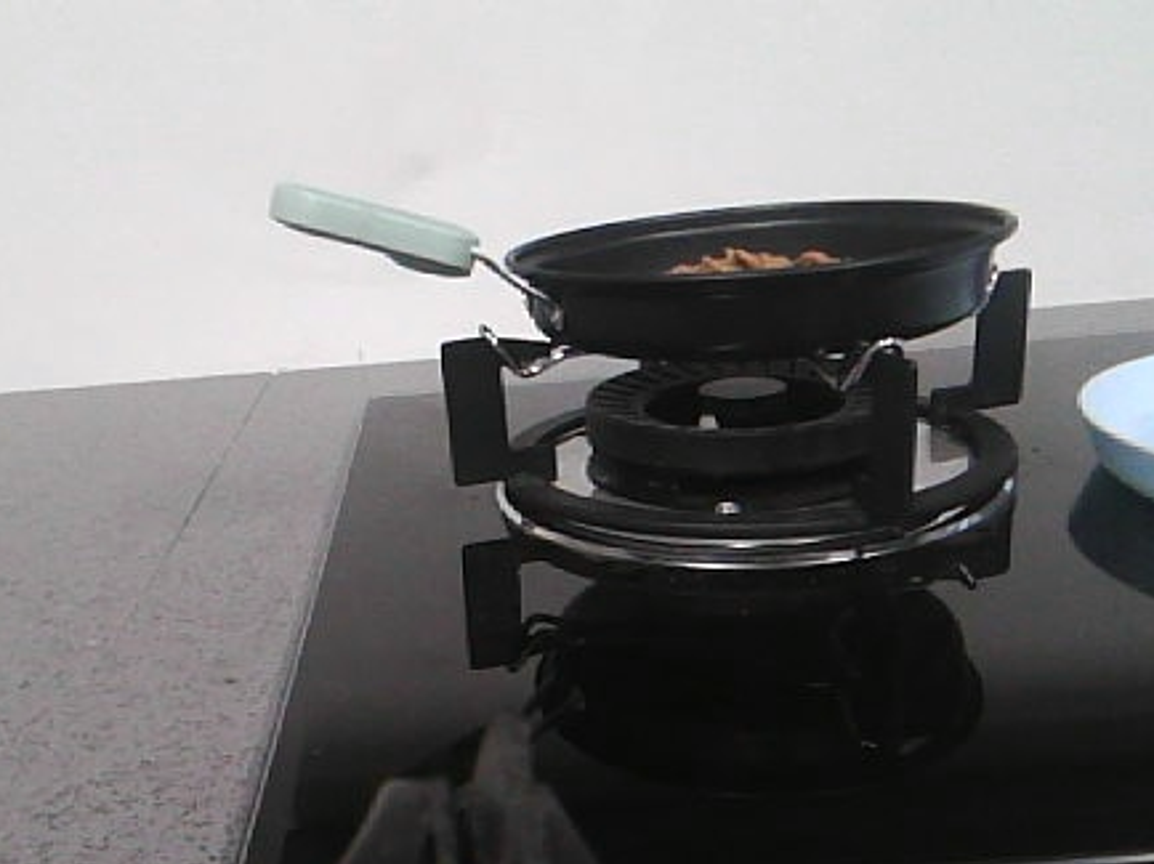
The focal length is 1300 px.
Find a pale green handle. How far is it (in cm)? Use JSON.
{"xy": [429, 245], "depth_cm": 39.5}
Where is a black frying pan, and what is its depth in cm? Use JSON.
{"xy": [913, 272], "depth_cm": 36.7}
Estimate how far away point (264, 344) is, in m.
0.721
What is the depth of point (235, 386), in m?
0.698
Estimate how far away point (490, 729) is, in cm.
31.9
